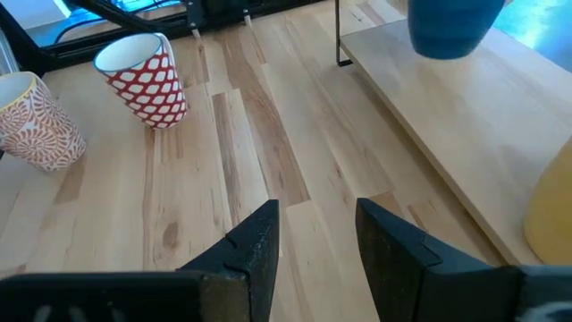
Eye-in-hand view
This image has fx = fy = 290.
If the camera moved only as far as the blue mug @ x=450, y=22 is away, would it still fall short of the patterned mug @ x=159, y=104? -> yes
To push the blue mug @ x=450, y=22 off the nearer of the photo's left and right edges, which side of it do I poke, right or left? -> left
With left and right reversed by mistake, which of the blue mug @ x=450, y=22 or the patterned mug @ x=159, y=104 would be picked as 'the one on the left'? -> the blue mug
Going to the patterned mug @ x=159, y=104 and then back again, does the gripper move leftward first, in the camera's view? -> yes
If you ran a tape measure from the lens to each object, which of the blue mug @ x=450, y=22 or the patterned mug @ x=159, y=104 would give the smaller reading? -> the blue mug
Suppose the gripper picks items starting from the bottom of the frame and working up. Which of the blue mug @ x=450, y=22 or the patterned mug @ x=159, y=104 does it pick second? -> the blue mug
